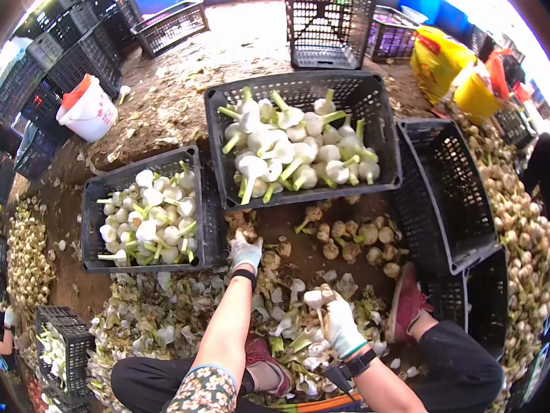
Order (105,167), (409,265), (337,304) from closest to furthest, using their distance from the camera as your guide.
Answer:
(337,304)
(409,265)
(105,167)

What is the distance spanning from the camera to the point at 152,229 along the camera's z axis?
456 mm

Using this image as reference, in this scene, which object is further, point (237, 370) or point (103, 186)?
point (103, 186)

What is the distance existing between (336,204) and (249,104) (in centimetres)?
56.8

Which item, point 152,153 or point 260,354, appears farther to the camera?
point 152,153

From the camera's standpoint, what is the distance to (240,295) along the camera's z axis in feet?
1.32

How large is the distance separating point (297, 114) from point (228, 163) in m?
0.22

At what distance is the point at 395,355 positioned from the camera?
20.69 inches

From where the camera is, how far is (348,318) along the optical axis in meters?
0.36

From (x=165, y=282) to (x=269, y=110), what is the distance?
23.05 inches

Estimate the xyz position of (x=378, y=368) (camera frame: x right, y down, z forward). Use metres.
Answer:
(0.188, 0.278, 0.256)

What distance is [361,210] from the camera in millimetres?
648

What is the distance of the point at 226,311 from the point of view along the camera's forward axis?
35.7 cm

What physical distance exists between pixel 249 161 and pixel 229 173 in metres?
0.13

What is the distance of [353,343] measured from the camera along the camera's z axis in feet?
1.04

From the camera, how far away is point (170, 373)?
0.23 m

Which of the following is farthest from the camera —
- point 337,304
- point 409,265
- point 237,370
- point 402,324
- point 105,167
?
point 105,167

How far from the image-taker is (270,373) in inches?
16.61

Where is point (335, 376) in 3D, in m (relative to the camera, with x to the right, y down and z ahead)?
(0.120, 0.313, 0.288)

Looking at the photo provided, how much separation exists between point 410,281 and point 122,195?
929 millimetres

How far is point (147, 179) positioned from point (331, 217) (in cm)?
71.3

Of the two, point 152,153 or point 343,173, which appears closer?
point 343,173

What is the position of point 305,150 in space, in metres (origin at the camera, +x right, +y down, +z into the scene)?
(0.073, -0.134, 0.493)
